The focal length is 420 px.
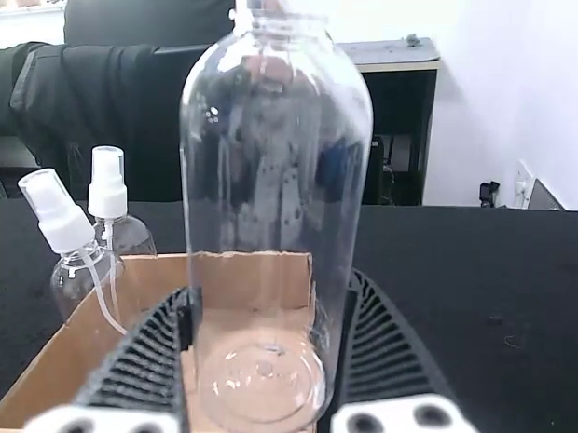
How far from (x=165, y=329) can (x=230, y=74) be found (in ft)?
0.202

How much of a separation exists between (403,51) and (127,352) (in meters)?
1.648

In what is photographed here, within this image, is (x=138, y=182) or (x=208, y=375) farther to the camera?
(x=138, y=182)

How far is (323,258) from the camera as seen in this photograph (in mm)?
99

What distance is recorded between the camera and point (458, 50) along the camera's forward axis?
1471 mm

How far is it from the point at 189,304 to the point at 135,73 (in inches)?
25.08

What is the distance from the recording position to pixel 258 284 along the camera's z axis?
0.098 meters

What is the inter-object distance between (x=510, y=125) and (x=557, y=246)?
1105 millimetres

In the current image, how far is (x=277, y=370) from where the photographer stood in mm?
107

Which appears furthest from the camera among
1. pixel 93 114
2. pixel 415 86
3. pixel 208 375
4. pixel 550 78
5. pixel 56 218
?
pixel 415 86

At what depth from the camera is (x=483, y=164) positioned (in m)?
1.509

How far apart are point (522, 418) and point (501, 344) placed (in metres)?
0.054

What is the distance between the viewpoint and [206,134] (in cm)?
8.8

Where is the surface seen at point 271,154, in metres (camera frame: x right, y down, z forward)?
(-0.004, -0.013, 0.086)

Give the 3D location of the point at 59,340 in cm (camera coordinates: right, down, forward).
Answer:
(-14.1, 7.6, 25.9)

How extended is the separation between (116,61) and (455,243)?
0.565 m

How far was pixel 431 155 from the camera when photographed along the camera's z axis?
1.719 meters

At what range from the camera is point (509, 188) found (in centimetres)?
134.1

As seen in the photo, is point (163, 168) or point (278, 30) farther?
point (163, 168)

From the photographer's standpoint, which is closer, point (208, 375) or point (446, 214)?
point (208, 375)

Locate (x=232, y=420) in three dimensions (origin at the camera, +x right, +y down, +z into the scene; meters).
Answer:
(-0.015, 0.054, 0.112)

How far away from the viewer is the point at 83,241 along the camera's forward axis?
0.244 m

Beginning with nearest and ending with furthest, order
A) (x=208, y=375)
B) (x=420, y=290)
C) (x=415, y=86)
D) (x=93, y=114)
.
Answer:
1. (x=208, y=375)
2. (x=420, y=290)
3. (x=93, y=114)
4. (x=415, y=86)
